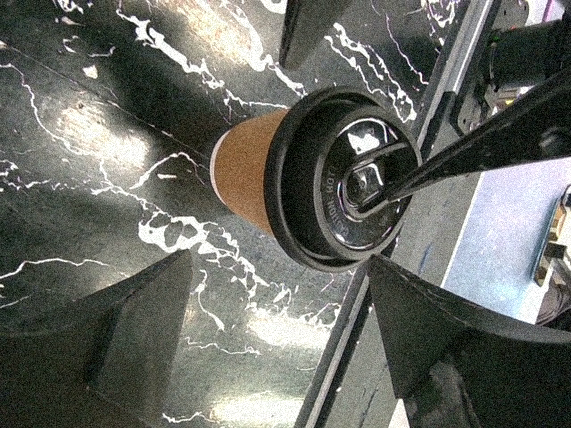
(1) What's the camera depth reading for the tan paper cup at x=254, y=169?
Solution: 0.161 metres
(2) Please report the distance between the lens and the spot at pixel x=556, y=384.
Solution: 0.053 metres
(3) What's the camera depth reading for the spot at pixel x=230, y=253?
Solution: 0.244 metres
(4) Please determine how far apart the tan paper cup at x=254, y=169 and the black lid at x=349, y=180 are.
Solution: 0.043 metres
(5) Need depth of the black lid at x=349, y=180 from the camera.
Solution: 0.155 metres
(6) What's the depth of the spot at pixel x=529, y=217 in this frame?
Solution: 0.588 metres
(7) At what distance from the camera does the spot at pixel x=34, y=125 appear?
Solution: 0.165 metres
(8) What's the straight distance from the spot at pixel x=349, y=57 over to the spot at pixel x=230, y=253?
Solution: 0.182 metres
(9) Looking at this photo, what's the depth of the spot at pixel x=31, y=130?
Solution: 0.164 metres
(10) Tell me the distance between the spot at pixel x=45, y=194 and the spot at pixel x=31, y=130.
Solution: 0.031 metres
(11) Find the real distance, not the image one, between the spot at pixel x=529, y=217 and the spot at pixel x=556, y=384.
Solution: 0.652 metres
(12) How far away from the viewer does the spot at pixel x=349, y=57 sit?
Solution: 0.279 metres
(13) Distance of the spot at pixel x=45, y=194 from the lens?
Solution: 0.172 metres
